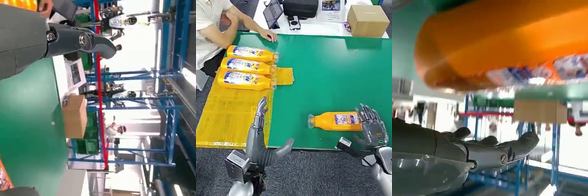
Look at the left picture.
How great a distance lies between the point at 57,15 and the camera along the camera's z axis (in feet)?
2.81

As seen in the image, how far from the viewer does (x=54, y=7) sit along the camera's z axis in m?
0.83

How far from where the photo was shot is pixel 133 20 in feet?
9.79

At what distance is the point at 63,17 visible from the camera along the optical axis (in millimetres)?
876
